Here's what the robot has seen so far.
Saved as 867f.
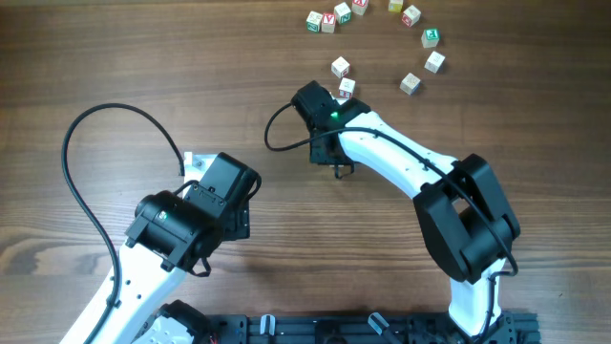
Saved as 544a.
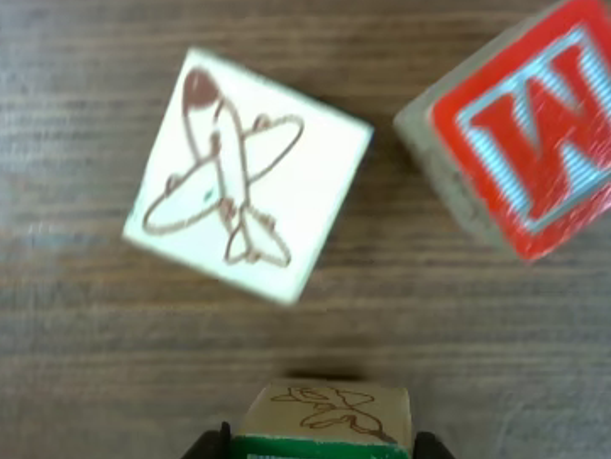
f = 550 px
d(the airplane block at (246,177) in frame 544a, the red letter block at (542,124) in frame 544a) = 4.5 centimeters
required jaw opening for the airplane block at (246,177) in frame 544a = 2.9 centimeters
